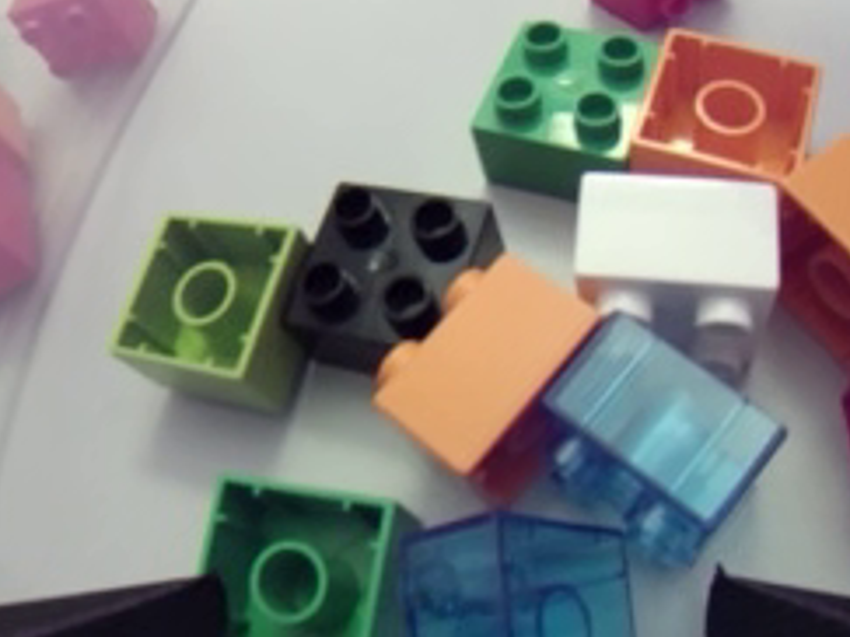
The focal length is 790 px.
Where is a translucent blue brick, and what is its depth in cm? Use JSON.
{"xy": [515, 582], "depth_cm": 10.7}
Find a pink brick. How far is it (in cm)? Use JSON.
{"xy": [82, 12], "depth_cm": 16.3}
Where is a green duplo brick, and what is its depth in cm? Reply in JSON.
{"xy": [561, 99], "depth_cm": 14.7}
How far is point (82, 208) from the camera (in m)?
0.185
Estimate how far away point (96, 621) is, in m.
0.071
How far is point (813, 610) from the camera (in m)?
0.077
